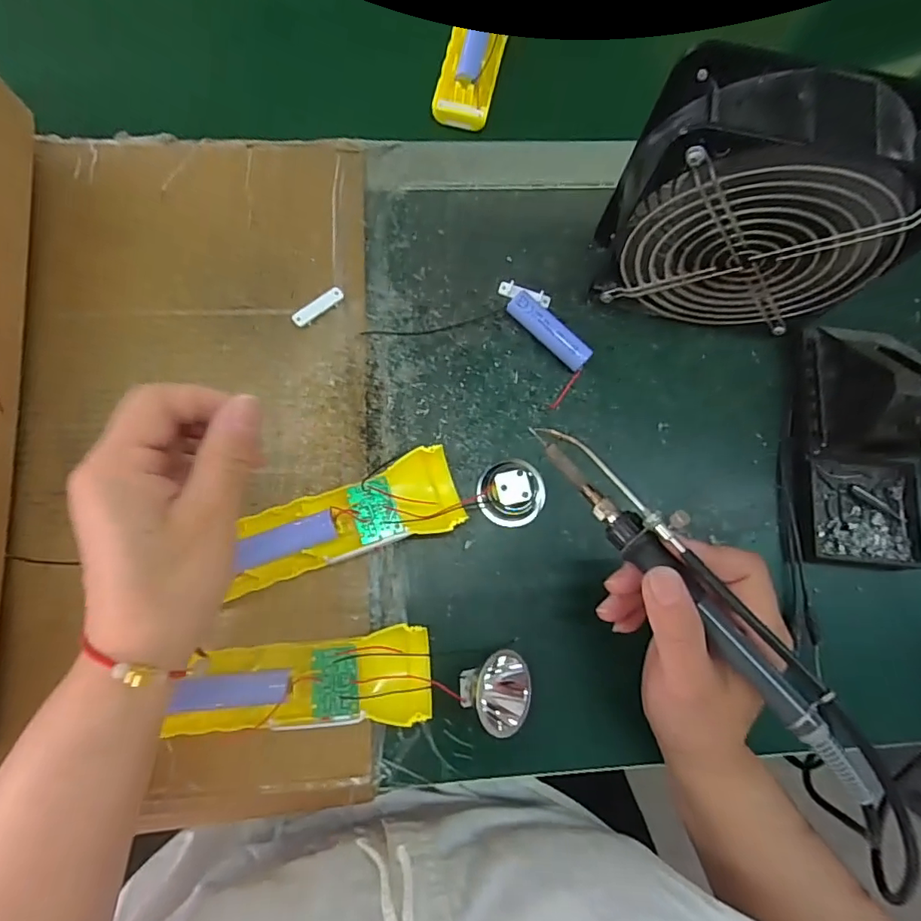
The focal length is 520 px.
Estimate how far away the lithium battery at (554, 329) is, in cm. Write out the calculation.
Edges: (511, 295), (585, 364)
Real span parallel to the image plane: about 6.7 cm
Apparent span = sqrt((585 - 511)^2 + (364 - 295)^2) = 101 px
Distance = focal length * real span / apparent span = 520 * 6.7 / 101 = 34.5 cm
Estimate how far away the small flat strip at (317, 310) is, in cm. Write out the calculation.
Edges: (294, 324), (342, 291)
Real span parallel to the image plane: about 3.8 cm
Apparent span = sqrt((342 - 294)^2 + (324 - 291)^2) = 58 px
Distance = focal length * real span / apparent span = 520 * 3.8 / 58 = 34.1 cm
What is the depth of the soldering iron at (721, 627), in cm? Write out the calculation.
Edges: (536, 430), (880, 788)
Real span parallel to the image plane: about 23.2 cm
Apparent span = sqrt((880 - 536)^2 + (788 - 430)^2) = 496 px
Distance = focal length * real span / apparent span = 520 * 23.2 / 496 = 24.3 cm
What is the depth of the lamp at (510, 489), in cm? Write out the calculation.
Edges: (476, 493), (545, 493)
Real span parallel to the image plane: about 4.4 cm
Apparent span = 545 - 476 = 69 px
Distance = focal length * real span / apparent span = 520 * 4.4 / 69 = 33.2 cm
